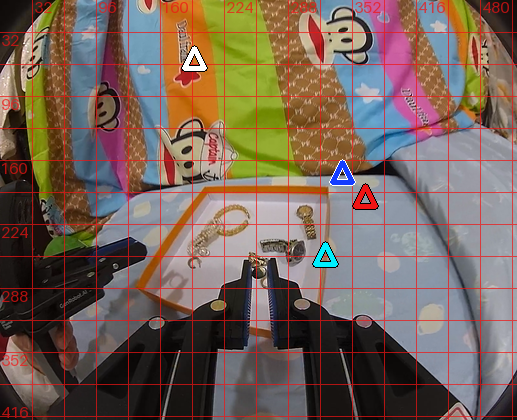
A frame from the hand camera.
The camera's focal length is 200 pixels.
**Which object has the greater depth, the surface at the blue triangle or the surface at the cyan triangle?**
the surface at the blue triangle

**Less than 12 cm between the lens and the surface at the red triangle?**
no

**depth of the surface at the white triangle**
36.7 cm

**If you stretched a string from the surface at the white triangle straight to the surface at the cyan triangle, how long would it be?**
52.8 cm

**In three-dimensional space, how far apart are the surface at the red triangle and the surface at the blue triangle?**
8.2 cm

